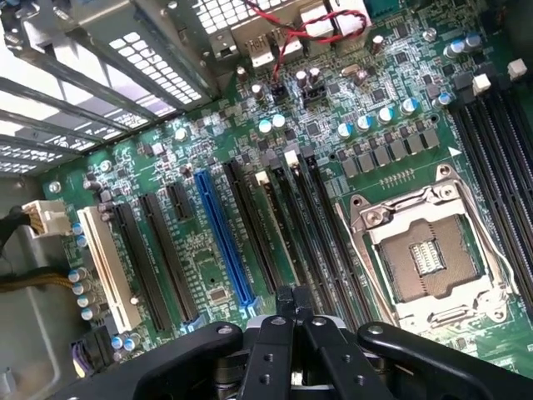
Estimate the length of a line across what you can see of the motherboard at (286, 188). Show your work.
True size: about 31.6 cm
Opposite edges: (43, 188), (527, 188)
Size in pixels = 527 - 43 = 484 px
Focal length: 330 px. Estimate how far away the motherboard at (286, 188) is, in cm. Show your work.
Distance = focal length * true size / size in pixels = 330 * 31.6 / 484 = 21.5 cm
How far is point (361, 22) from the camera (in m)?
0.177
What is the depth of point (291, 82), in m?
0.211
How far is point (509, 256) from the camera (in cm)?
19.3
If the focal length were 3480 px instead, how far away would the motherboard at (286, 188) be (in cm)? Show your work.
Distance = focal length * true size / size in pixels = 3480 * 31.6 / 484 = 227.2 cm
